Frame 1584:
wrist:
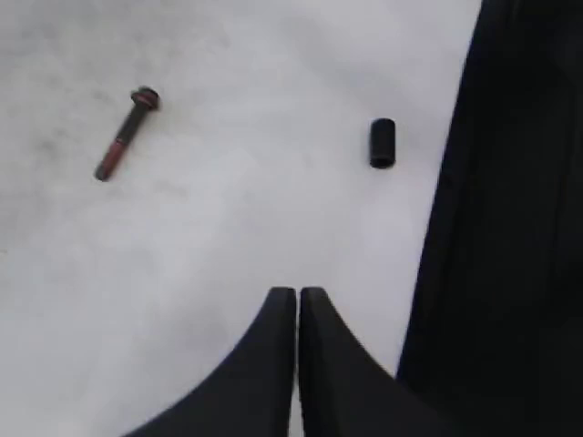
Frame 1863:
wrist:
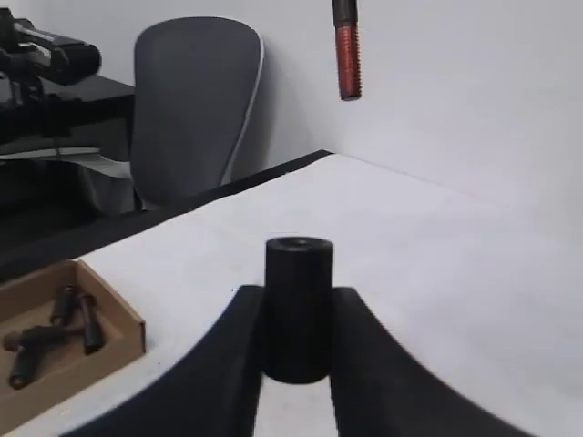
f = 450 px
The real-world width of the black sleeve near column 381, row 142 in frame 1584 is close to 18 mm.
